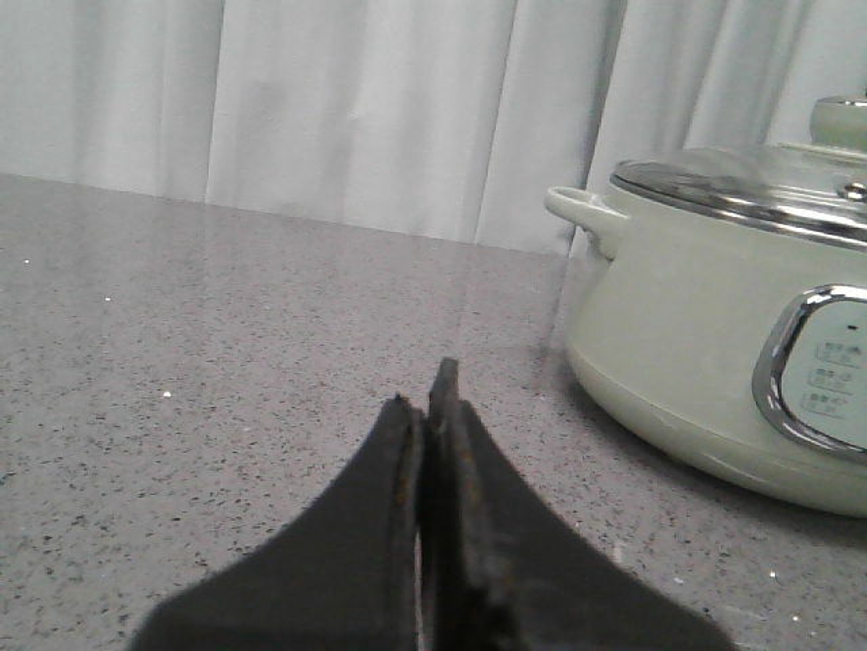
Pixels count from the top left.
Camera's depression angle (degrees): 20
